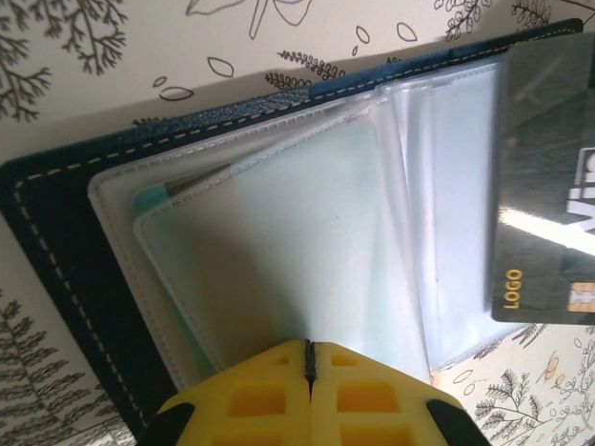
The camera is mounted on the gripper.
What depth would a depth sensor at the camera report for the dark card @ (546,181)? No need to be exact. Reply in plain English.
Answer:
The image puts the dark card @ (546,181) at a depth of 0.10 m.
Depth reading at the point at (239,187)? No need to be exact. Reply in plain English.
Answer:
In this image, the depth of the point at (239,187) is roughly 0.08 m.
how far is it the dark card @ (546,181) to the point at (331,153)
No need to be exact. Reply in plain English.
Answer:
The real-world distance between the dark card @ (546,181) and the point at (331,153) is approximately 0.07 m.
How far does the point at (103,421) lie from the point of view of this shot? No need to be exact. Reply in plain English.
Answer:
In camera coordinates, the point at (103,421) has a depth of 0.08 m.
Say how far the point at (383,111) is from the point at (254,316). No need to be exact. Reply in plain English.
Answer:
The distance of the point at (383,111) from the point at (254,316) is about 0.06 m.
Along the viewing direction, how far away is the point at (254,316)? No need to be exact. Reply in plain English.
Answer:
The point at (254,316) has a depth from the camera of 0.09 m.
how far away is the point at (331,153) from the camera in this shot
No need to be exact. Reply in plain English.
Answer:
The distance from the camera to the point at (331,153) is 0.08 m.
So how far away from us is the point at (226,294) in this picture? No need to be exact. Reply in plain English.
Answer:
The camera is separated from the point at (226,294) by 0.08 m.
